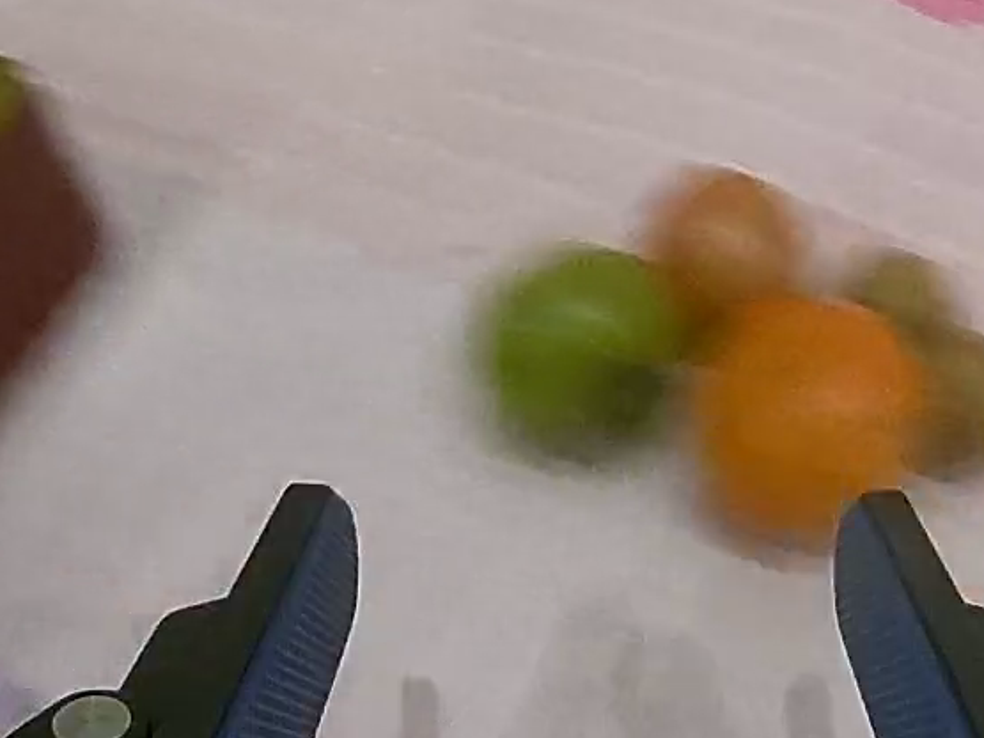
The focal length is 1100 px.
If you cut the photo vertically between the green fruit at pixel 580,341 and the orange at pixel 816,398, would the orange at pixel 816,398 be on the left-hand piece?
Answer:
no
After turning the image 90 degrees counterclockwise, is the green fruit at pixel 580,341 above or below the orange at pixel 816,398?
Answer:
below
